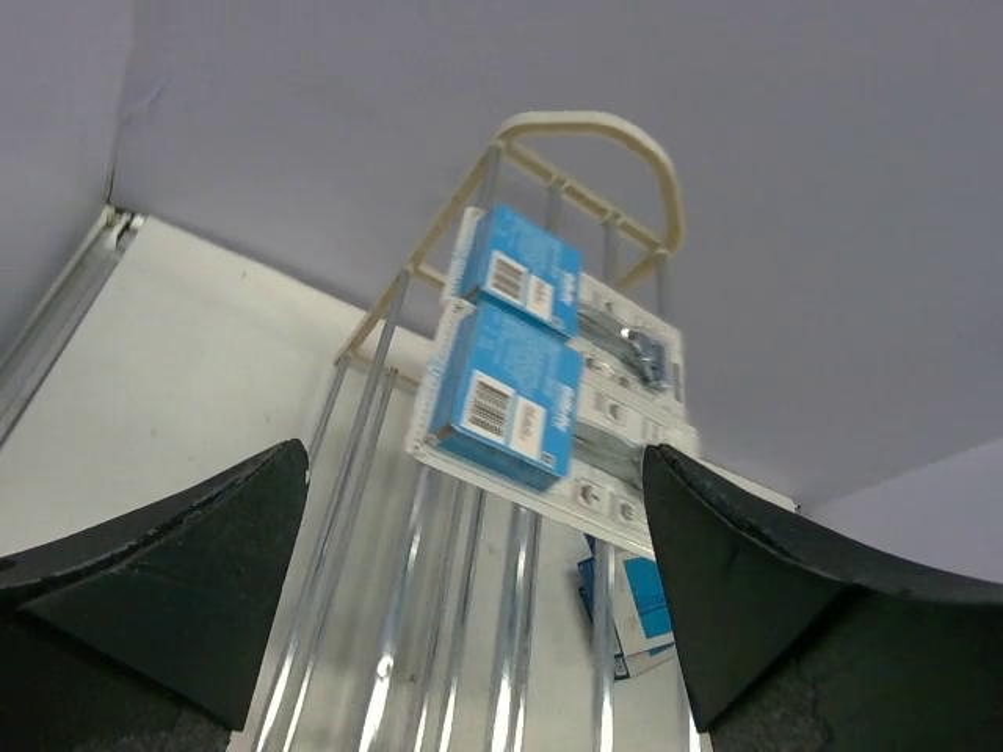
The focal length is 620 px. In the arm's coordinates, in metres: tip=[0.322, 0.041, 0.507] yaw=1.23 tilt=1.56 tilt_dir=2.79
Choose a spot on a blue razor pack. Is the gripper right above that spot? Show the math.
Blue razor pack: pixel (506, 406)
Where the gripper would land: (175, 729)
Offset right in the picture ≈ 0.071 m
Offset up in the picture ≈ 0.105 m
Picture right, in the arm's axes = (cos(yaw), sin(yaw)) = (cos(1.23), sin(1.23)) = (0.334, 0.942)
Picture up, in the arm's axes = (-sin(yaw), cos(yaw)) = (-0.942, 0.334)
Move = offset right * picture right + offset up * picture up = 0.071 * (0.334, 0.942) + 0.105 * (-0.942, 0.334) = (-0.075, 0.102) m
Goal = tip + move = (0.322, 0.041) + (-0.075, 0.102) = (0.247, 0.143) m
Distance to move = sqrt((-0.075)^2 + 0.102^2) = 0.127 m
Lined up (within 0.02 m)? 0.127 >= 0.02, so no
